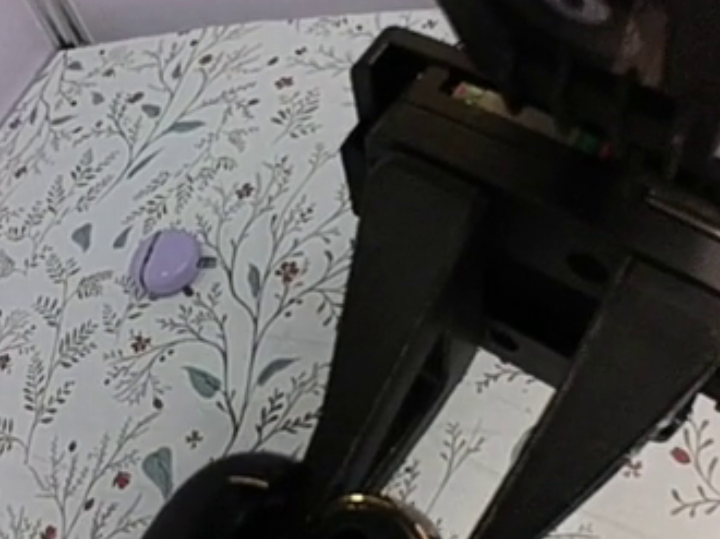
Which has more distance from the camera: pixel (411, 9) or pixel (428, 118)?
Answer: Pixel (411, 9).
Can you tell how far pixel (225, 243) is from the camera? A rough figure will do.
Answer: 50 centimetres.
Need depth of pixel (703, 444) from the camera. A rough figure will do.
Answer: 34 centimetres.
